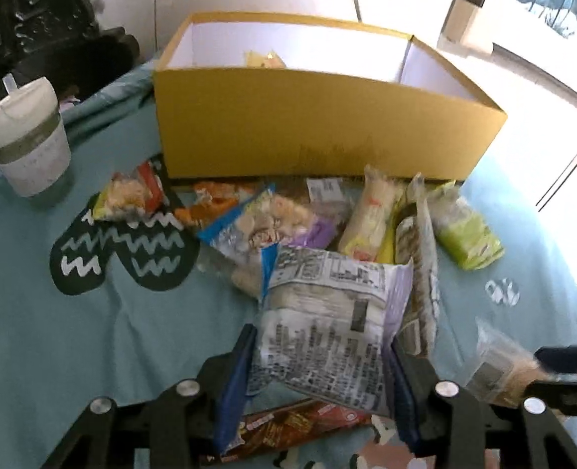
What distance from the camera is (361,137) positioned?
9.91 inches

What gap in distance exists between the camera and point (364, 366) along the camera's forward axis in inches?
3.61

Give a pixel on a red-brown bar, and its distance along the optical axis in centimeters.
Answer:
[286,428], 15.0 centimeters

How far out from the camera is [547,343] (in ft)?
0.69

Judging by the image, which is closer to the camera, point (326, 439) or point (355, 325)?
point (355, 325)

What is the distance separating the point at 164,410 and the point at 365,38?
1.545 feet

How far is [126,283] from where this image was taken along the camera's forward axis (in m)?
0.21

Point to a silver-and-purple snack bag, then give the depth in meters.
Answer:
[331,325], 0.097 meters

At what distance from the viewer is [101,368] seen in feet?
0.55

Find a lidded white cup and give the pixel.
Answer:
(30,140)

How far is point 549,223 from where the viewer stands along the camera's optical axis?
34.80 inches

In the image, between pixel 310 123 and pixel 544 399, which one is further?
pixel 310 123

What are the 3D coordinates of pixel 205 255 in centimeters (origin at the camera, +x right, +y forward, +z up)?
(-6.6, 23.5, -1.6)

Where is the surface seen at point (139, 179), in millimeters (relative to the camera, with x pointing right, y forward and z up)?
(-134, 249, 50)

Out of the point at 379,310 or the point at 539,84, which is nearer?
the point at 379,310

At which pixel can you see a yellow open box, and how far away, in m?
[316, 134], 0.244 m

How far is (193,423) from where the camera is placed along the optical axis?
0.06 metres

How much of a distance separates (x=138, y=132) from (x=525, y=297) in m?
0.47

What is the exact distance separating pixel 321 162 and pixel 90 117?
0.29 metres

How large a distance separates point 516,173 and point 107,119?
3.434 feet

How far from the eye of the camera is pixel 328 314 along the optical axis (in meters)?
0.10
